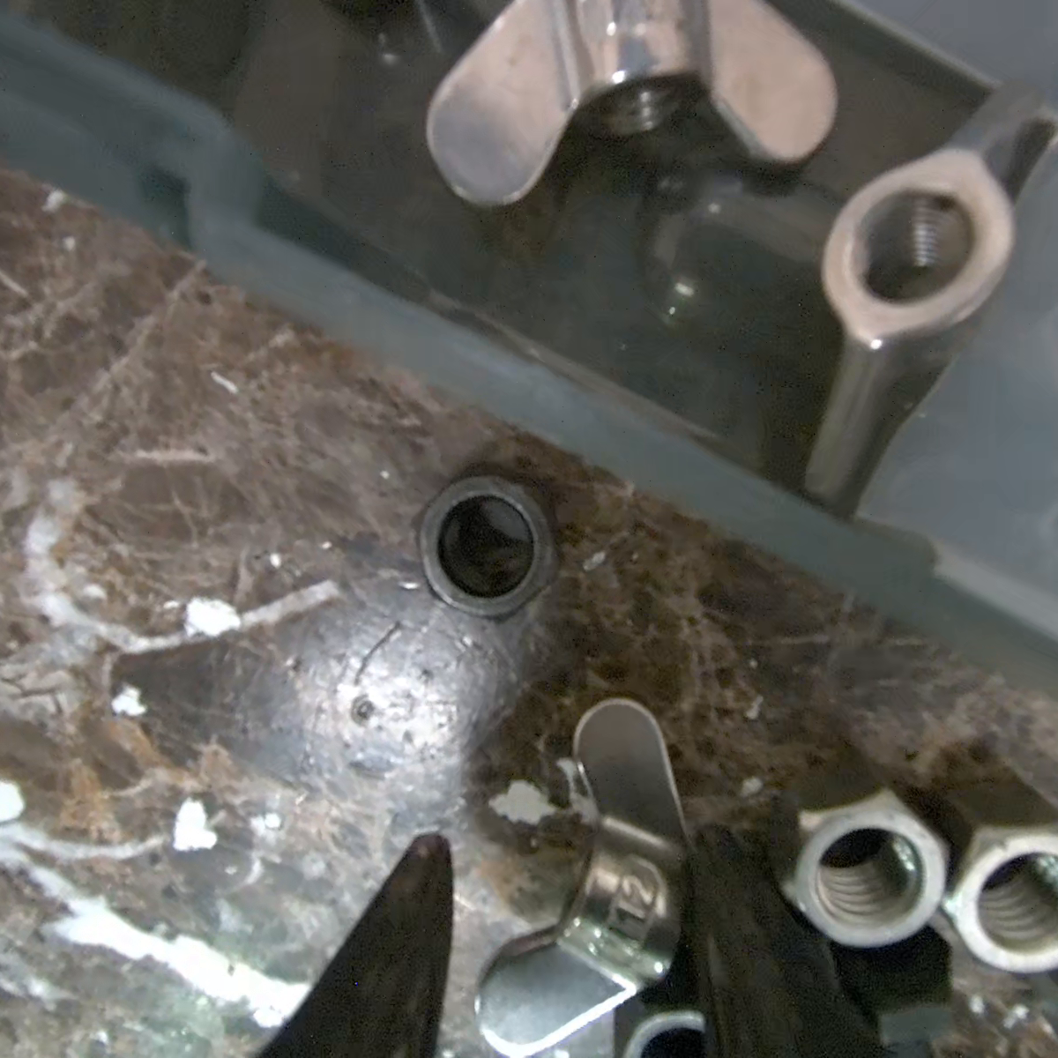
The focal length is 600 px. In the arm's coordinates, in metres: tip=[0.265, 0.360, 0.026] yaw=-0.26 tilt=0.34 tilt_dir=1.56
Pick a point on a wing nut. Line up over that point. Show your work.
Wing nut: pixel (606, 879)
Where the gripper would land: (573, 812)
Gap right in the image ≈ 0.007 m
Gap up in the image ≈ -0.001 m
Image right, in the arm's axes = (cos(yaw), sin(yaw)) = (cos(-0.26), sin(-0.26)) = (0.966, -0.257)
Image up, in the arm's axes = (-sin(yaw), cos(yaw)) = (0.257, 0.966)
Move = gap right · image right + gap up · image up = 0.007 · (0.966, -0.257) + (-0.001) · (0.257, 0.966) = (0.007, -0.003) m
New position = tip + move = (0.265, 0.360) + (0.007, -0.003) = (0.272, 0.357) m
Length of the move = √(0.007² + (-0.003)²) = 0.008 m
Lined up before the move (within 0.02 m)? 0.008 < 0.02, so yes
